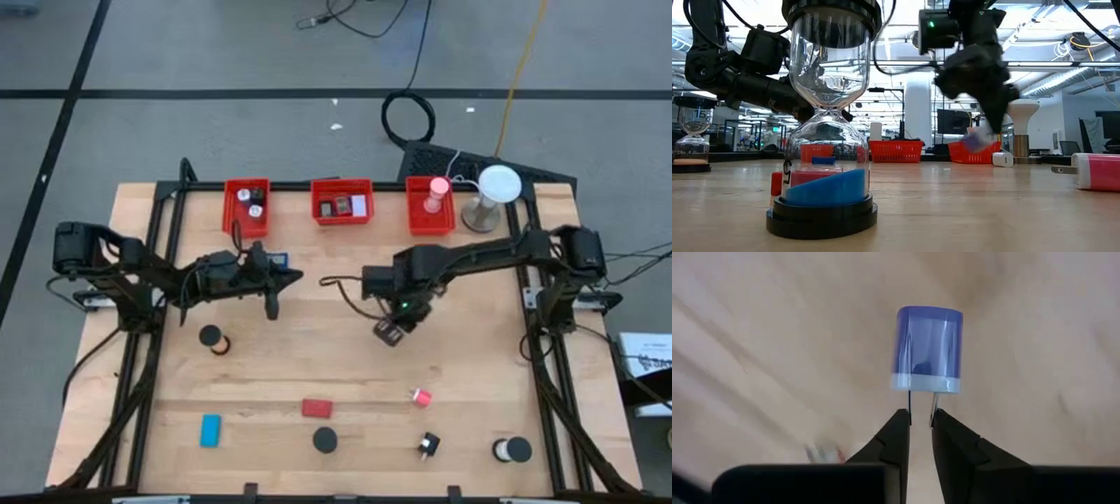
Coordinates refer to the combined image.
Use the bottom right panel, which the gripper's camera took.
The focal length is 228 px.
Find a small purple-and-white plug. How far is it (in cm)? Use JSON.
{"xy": [927, 350], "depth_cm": 10.3}
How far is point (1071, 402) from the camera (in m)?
0.166
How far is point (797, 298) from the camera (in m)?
0.156
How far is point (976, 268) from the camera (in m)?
0.132
